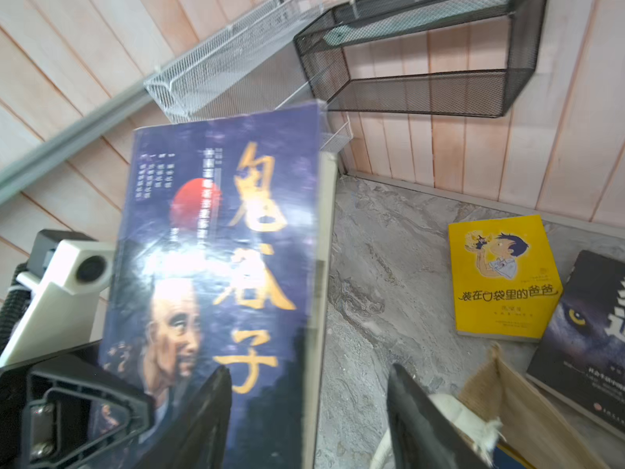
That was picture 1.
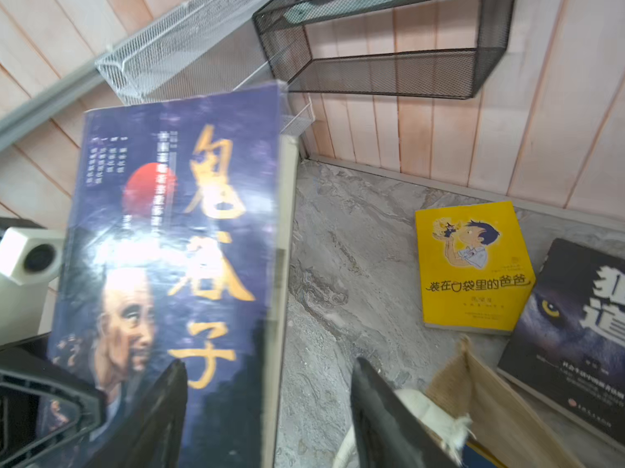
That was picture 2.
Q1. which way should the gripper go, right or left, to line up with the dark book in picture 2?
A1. Right.

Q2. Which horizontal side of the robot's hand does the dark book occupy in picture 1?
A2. Right.

